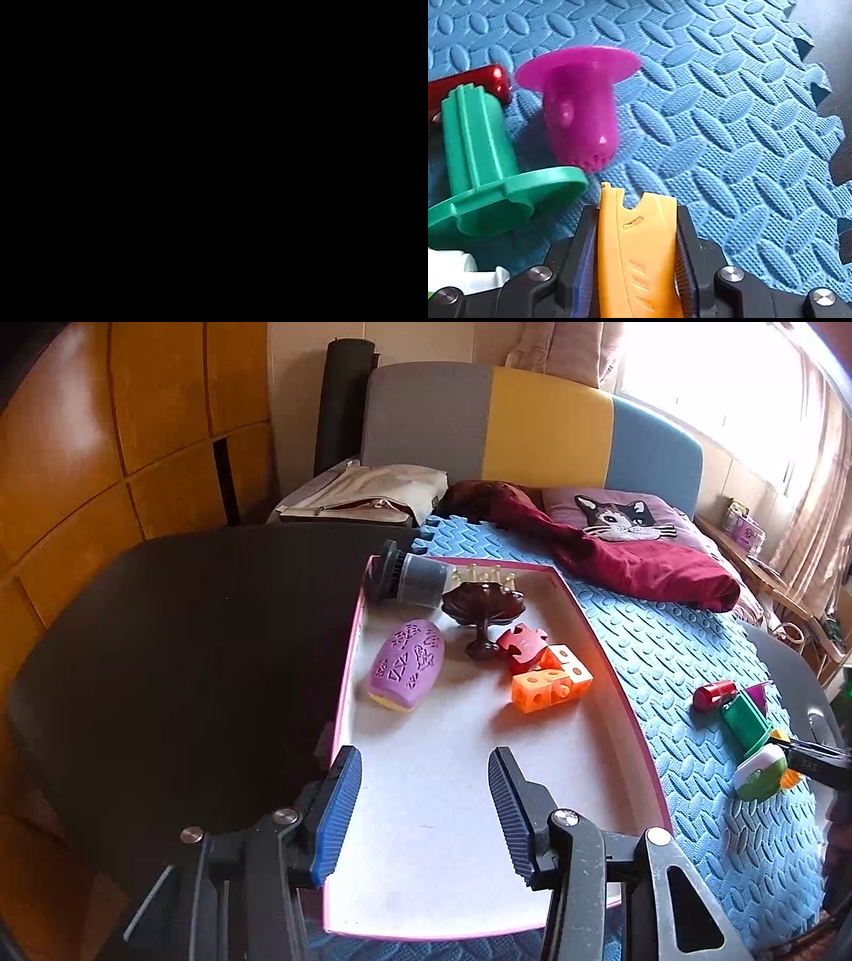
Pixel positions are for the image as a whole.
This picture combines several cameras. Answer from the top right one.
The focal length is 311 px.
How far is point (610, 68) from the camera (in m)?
0.13
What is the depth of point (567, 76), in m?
0.12
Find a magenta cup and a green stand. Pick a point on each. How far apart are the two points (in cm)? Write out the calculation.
Magenta cup: at (581, 108), depth: about 12.2 cm
Green stand: at (490, 174), depth: about 10.2 cm
Difference in the image plane: about 3.9 cm
Depth difference = 12.2 - 10.2 = 2.0 cm
Total distance = sqrt(difference in the image plane^2 + depth difference^2) = sqrt(3.9^2 + 2.0^2) = 4.4 cm
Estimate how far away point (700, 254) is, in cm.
9.0
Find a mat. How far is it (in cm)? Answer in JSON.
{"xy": [692, 83], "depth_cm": 17.5}
